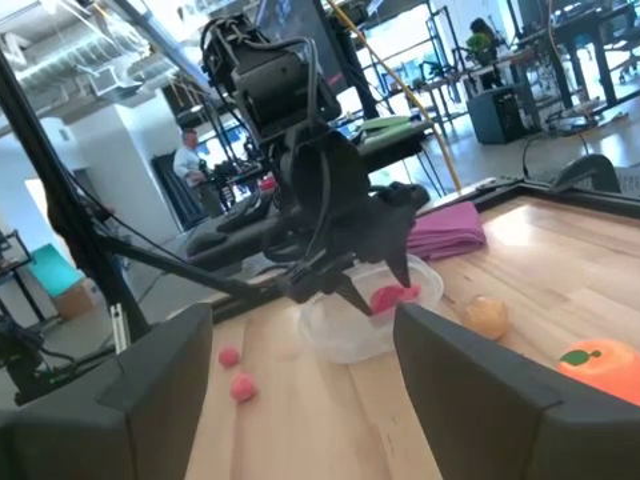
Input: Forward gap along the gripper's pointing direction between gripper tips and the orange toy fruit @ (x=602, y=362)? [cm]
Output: 14.2
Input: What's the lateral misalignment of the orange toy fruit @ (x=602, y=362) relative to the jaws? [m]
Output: right: 0.210
